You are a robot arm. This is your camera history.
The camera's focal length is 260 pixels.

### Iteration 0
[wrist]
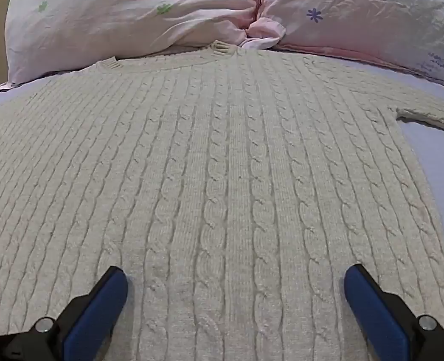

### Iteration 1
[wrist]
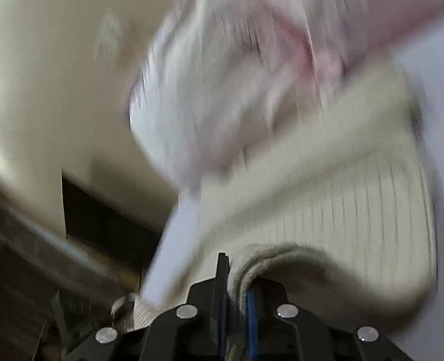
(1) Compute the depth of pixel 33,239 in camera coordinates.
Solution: 284.5 cm
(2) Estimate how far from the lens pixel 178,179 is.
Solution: 69.2 cm
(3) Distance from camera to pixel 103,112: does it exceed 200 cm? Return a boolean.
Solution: false
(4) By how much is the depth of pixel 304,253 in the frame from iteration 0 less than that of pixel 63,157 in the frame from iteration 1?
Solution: 107.4 cm
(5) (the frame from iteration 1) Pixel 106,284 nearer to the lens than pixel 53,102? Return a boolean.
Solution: false
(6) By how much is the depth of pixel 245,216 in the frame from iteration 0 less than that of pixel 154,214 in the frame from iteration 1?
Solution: 116.1 cm
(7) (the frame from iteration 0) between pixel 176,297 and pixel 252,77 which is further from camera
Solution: pixel 252,77
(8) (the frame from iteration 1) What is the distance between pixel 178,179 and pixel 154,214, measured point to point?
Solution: 68.1 cm
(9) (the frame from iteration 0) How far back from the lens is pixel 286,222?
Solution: 14.3 cm
